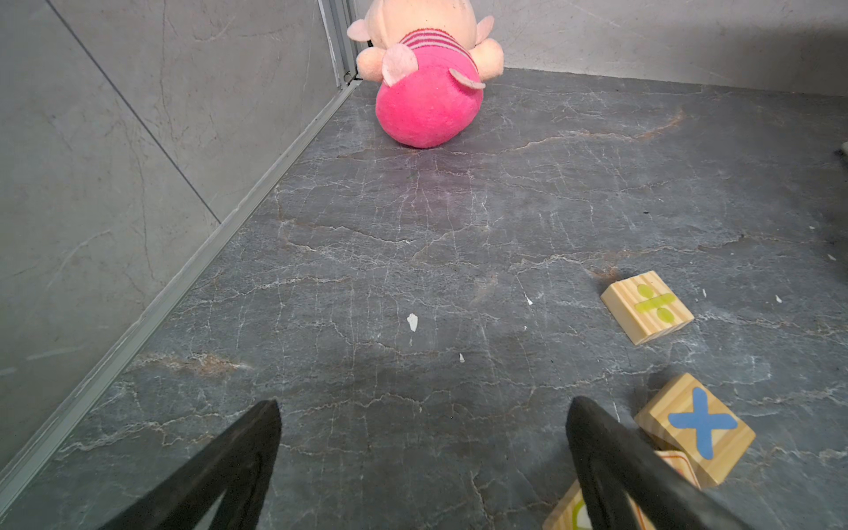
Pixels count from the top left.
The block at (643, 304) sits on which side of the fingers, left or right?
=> Right
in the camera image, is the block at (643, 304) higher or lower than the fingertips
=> Higher
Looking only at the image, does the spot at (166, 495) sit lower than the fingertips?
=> Yes
